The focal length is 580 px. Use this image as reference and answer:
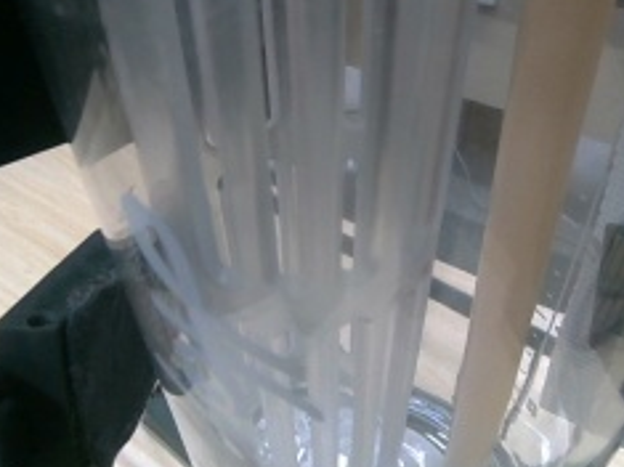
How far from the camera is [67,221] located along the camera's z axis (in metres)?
0.452

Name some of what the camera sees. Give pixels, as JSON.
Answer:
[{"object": "pale stick", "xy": [532, 165]}]

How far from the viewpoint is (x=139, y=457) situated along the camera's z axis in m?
0.288

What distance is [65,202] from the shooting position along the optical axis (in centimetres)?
47.3

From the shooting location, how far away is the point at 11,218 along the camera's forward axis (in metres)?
0.452
